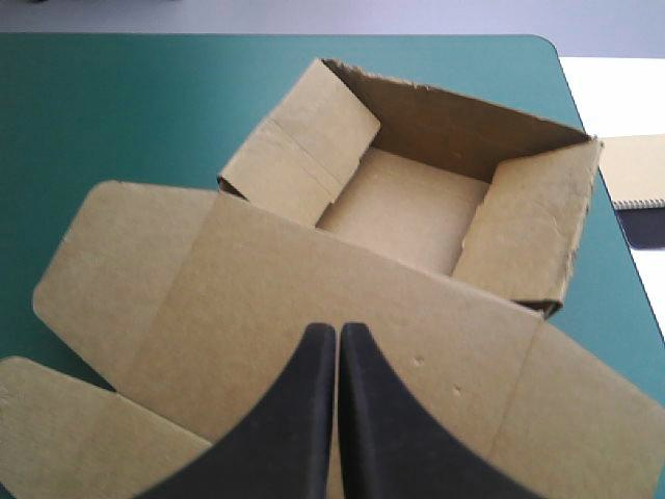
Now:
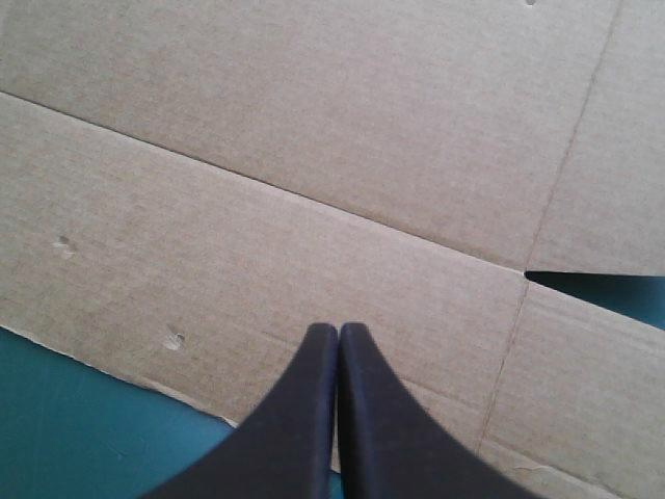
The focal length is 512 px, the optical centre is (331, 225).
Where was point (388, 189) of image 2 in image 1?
hidden
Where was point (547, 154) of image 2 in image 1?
hidden
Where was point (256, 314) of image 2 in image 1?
out of view
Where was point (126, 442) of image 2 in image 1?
out of view
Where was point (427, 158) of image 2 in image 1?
hidden
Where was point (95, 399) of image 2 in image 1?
out of view
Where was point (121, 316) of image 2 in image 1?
out of view
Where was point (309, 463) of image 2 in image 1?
on the gripper
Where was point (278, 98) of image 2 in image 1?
hidden
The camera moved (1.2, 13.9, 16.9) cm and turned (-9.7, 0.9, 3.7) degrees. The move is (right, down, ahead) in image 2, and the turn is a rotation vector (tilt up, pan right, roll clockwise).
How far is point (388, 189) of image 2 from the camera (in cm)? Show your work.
Same point in image 1: hidden, so can't triangulate
Estimated depth ~ 25.2 cm
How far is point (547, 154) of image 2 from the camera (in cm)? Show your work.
Same point in image 1: hidden, so can't triangulate
Estimated depth ~ 24.9 cm
